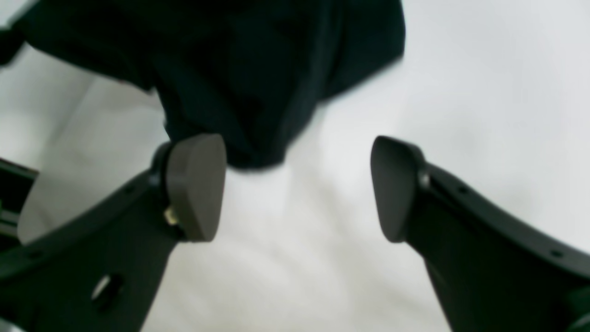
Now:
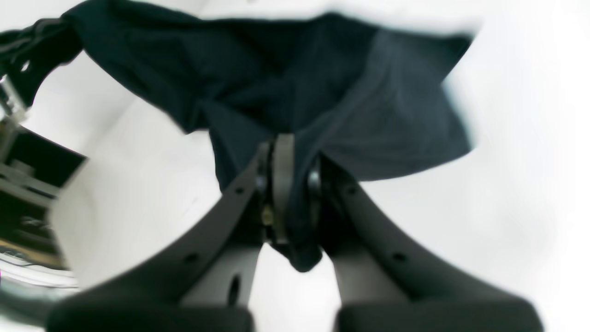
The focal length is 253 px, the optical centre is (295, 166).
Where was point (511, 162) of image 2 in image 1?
[480, 41]
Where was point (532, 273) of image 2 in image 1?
[520, 140]
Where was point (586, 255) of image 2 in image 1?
[572, 107]
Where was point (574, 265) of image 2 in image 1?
[562, 120]
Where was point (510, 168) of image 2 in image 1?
[480, 47]
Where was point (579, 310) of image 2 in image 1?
[576, 161]
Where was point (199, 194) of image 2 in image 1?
hidden
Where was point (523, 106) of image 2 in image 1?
out of view
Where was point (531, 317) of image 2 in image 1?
on the gripper
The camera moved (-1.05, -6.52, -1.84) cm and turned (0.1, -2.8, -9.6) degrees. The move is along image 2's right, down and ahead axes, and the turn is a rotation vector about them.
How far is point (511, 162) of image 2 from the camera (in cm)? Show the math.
Same point in image 1: (480, 41)
Lens distortion: small
With the camera's turn undone = (480, 41) rotated by (-0.1, 2.8, 9.6) degrees = (519, 71)
Disparity in y = 71 − 162 = -91 px
Pixels from centre = 71 − 166 = -95 px
Depth = (focal length × move down − pixels from centre × move ahead) ÷ disparity = (253 × (-6.52) − (-95) × (-1.84)) ÷ (-91) = (-1649.56 − 174.8) ÷ (-91) = -1824.36 ÷ (-91) = 20.0 cm
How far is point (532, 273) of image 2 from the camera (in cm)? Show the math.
Same point in image 1: (520, 140)
Lens distortion: small
With the camera's turn undone = (520, 140) rotated by (-0.1, 2.8, 9.6) degrees = (544, 180)
Disparity in y = 180 − 273 = -93 px
Pixels from centre = 180 − 166 = 14 px
Depth = (focal length × move down − pixels from centre × move ahead) ÷ disparity = (253 × (-6.52) − 14 × (-1.84)) ÷ (-93) = (-1649.56 − (-25.76)) ÷ (-93) = -1623.8 ÷ (-93) = 17.5 cm
